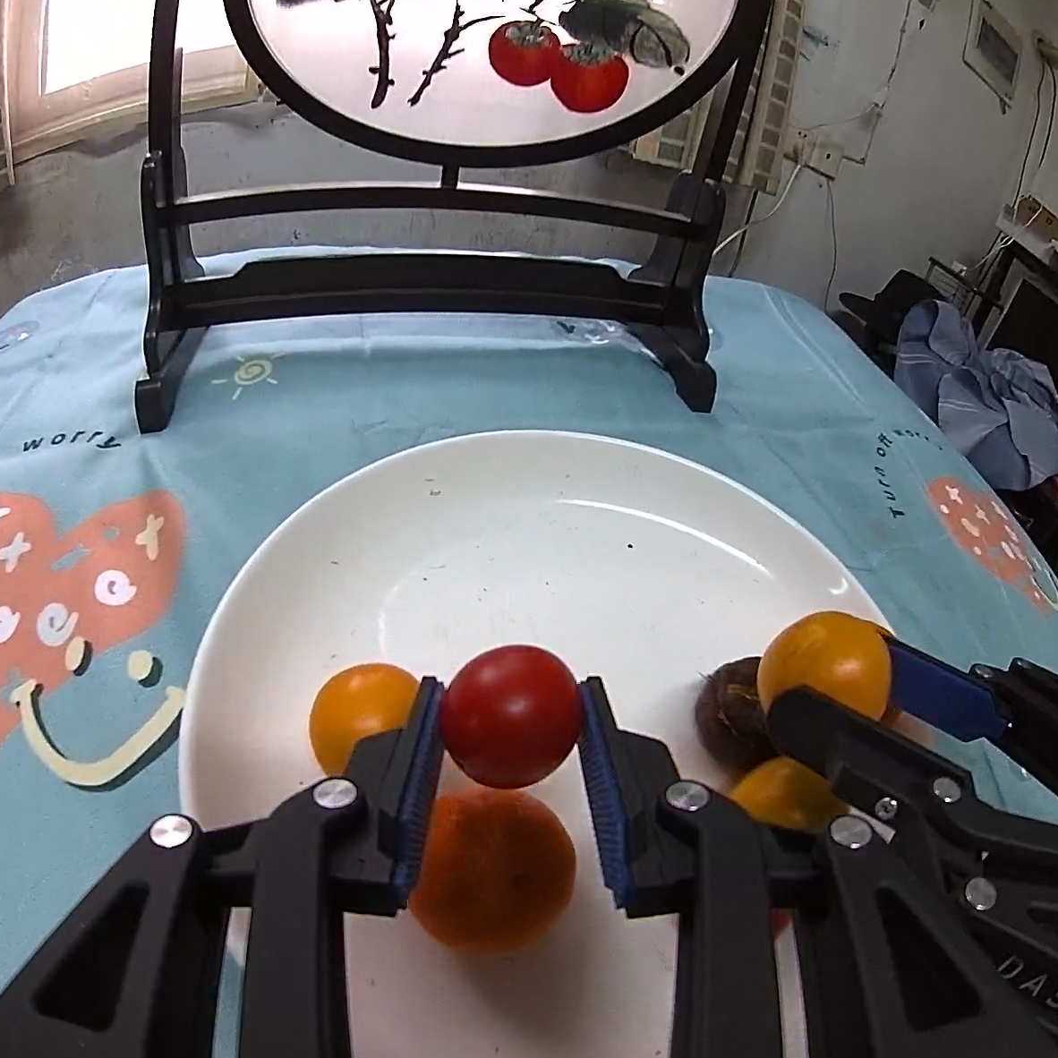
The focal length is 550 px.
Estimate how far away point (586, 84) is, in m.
0.222
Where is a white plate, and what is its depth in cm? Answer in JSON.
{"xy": [509, 538], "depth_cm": 22.5}
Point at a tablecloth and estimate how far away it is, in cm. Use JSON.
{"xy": [42, 574], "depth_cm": 17.0}
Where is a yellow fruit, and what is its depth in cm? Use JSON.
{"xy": [354, 709], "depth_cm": 13.5}
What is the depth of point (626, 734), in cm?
9.8
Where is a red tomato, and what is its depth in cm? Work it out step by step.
Pixel: (509, 729)
Edges: (441, 716), (583, 716)
Size in the image = 583 - 441 = 142 px
Physical size ~ 2.9 cm
Depth = focal length * physical size / size in the image = 550 * 2.9 / 142 = 11.2 cm
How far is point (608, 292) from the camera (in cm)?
34.6
